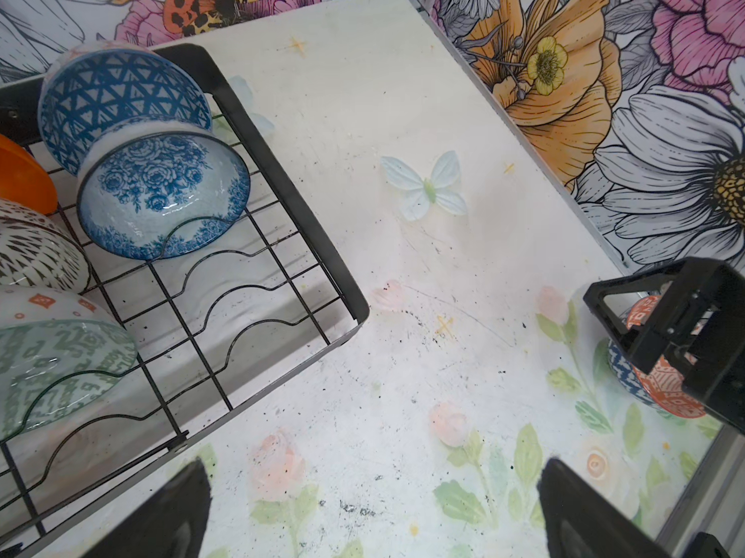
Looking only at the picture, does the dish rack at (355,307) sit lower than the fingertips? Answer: No.
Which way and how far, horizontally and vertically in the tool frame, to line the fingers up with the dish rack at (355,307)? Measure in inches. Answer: 0.6 inches left, then 2.1 inches down.
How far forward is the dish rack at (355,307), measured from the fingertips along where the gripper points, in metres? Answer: 0.190 metres.
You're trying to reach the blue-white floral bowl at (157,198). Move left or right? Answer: Left.
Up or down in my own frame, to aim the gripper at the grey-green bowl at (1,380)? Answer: Down.
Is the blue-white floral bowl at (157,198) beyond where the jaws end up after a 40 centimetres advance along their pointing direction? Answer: No.
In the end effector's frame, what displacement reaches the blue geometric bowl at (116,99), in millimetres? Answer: 178 millimetres left, then 93 millimetres up, then 207 millimetres forward.
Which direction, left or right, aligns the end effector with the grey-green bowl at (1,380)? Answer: Left.
